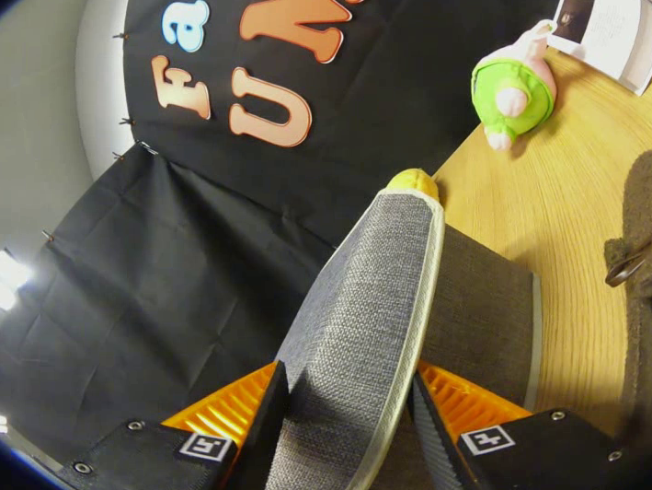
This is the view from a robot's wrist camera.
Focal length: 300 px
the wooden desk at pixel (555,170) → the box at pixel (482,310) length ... 242 millimetres
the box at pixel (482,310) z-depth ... 178 millimetres
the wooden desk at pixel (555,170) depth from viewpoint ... 270 millimetres
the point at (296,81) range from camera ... 729 millimetres
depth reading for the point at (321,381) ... 120 millimetres
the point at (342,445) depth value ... 98 millimetres
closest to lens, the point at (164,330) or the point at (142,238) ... The point at (164,330)
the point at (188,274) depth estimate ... 1097 millimetres
